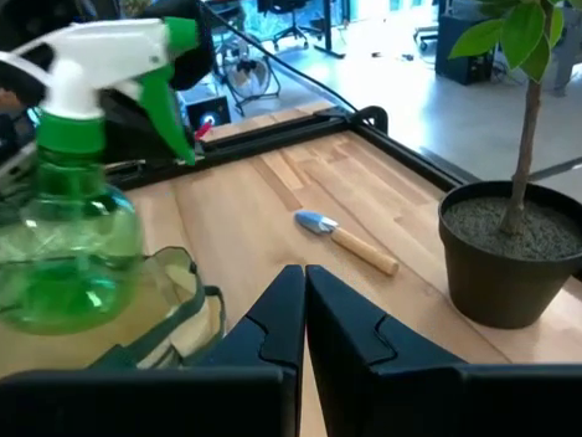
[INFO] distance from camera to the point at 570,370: 3.7 centimeters
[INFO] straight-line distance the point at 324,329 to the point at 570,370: 5.1 centimeters
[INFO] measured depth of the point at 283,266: 47.6 centimeters
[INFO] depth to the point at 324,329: 8.4 centimeters
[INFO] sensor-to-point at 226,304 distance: 43.3 centimeters
